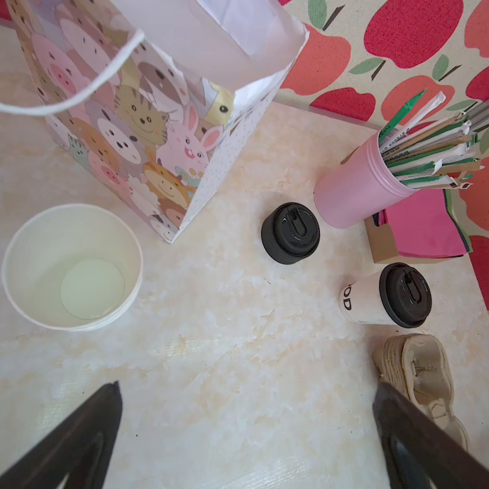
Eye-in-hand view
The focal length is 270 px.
What depth does the camera see the pink tumbler at, in cm? Number only.
Answer:
44.0
How much reach is still needed along the approach axis to get level with the white paper cup @ 71,260, in cm? Number only.
Answer:
17.3
How far left or right should I steer the arm to line up with the pink tumbler, in cm? Number only. Use signs: + is left.
Answer:
-18.1
Is the white paper cup @ 71,260 located at the right of the gripper, in this picture? Return a boolean.
Answer:
False
